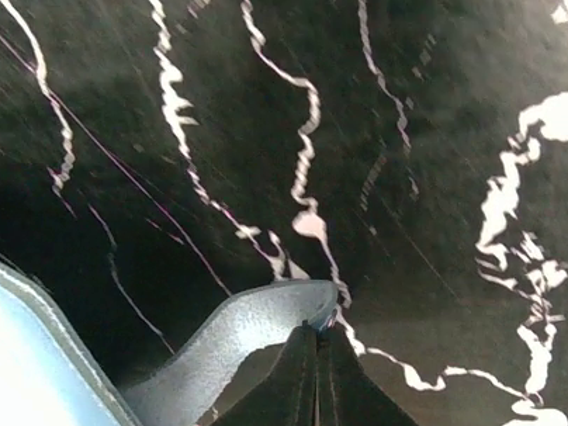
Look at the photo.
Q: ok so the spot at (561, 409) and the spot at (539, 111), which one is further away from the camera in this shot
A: The spot at (561, 409) is more distant.
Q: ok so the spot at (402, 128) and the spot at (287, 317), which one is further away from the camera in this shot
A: The spot at (287, 317) is more distant.
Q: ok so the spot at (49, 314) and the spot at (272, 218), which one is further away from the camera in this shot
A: The spot at (49, 314) is more distant.
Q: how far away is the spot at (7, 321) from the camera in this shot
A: 163 millimetres.
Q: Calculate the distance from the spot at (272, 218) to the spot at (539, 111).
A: Just about 60 millimetres.
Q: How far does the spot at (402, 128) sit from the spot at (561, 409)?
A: The distance is about 97 millimetres.
